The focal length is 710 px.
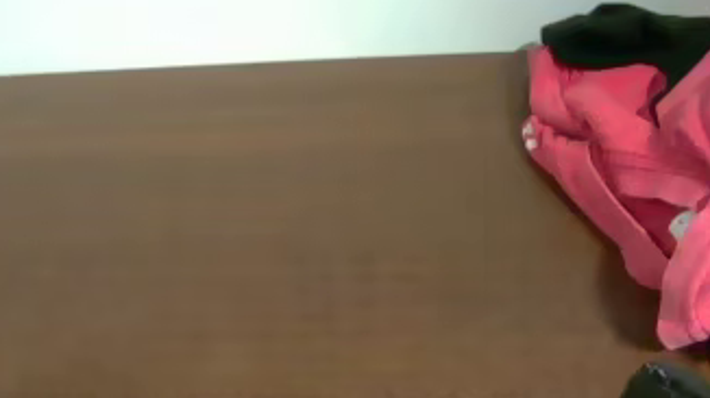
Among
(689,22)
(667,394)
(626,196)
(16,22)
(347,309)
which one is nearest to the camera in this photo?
(667,394)

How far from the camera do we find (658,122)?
1.327ft

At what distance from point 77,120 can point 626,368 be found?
41.3 cm

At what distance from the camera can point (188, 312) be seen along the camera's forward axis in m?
0.351

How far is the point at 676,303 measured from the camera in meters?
0.314

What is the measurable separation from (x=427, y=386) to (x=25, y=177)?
30.9 cm

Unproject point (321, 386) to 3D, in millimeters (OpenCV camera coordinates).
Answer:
(-16, 83, 313)

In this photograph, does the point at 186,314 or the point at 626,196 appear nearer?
the point at 186,314

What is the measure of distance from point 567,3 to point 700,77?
20.3 centimetres

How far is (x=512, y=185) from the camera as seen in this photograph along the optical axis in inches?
17.57

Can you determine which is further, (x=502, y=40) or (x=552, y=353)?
(x=502, y=40)

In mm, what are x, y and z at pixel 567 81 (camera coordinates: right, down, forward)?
(142, -79, 499)

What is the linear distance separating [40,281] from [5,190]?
10.8cm

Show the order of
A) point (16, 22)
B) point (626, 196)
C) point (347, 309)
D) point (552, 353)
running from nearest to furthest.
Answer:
1. point (552, 353)
2. point (347, 309)
3. point (626, 196)
4. point (16, 22)

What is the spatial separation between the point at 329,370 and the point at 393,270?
3.04 inches

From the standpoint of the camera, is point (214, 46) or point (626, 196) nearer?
point (626, 196)

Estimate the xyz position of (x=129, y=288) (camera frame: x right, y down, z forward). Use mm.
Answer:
(-120, 48, 365)

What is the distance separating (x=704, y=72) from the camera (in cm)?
42.4

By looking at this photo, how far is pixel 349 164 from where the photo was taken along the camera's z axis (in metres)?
0.468

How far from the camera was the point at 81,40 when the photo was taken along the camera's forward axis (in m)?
0.587

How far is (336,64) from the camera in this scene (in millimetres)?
603

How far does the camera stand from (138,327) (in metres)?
0.342

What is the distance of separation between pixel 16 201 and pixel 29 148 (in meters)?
0.070
